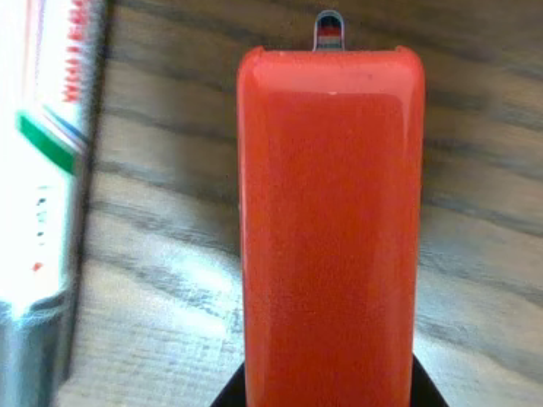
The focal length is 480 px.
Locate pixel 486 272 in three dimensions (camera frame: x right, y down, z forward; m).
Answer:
(0.047, 0.015, 0.099)

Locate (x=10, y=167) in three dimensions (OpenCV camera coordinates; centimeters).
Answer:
(-4.5, -0.6, 8.6)

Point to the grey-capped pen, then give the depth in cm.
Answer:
(45, 171), 8.6 cm

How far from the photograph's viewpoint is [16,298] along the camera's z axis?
9.7 centimetres

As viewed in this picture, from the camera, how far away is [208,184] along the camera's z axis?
9.9cm

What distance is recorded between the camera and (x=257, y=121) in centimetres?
5.5

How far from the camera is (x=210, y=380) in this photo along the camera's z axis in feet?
0.39

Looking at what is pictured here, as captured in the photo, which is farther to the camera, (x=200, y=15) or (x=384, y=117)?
(x=200, y=15)

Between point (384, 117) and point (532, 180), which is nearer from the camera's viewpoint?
point (384, 117)

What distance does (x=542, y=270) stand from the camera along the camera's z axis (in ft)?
0.32

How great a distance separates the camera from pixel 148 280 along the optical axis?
0.11m

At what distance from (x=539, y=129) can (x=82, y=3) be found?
0.08 metres

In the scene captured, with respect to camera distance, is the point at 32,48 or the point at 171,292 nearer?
the point at 32,48

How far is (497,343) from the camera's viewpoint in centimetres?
10.6

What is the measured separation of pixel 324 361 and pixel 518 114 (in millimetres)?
61

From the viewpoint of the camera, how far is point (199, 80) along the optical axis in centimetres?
9.1

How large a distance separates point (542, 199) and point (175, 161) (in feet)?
0.25

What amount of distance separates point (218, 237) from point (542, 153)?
0.07m
